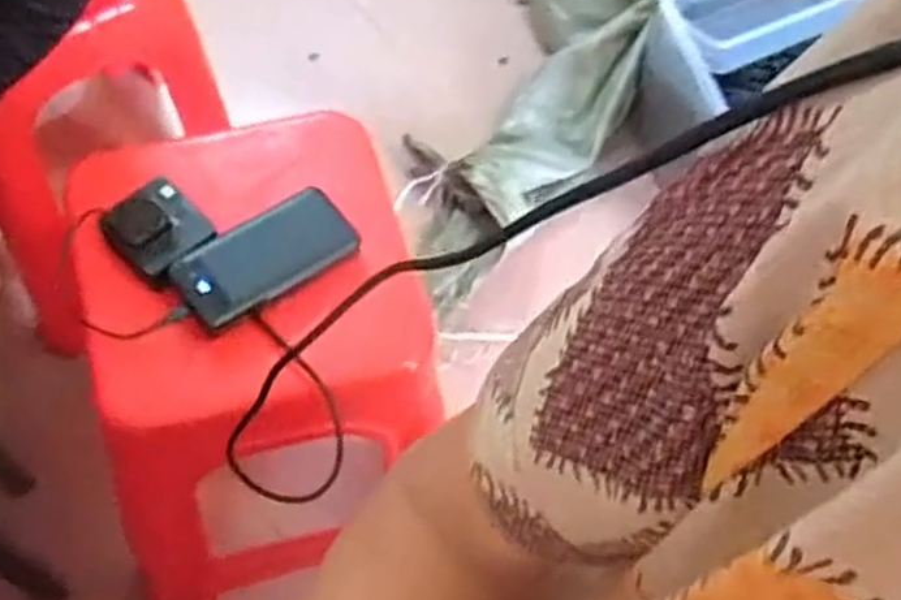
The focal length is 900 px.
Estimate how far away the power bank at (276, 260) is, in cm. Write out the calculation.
Opposite edges: (184, 303), (343, 214)
Physical size ≈ 15.2 cm
Size in the image = sqrt((343 - 184)^2 + (303 - 214)^2) = 182 px
Depth = focal length * physical size / size in the image = 900 * 15.2 / 182 = 75.2 cm
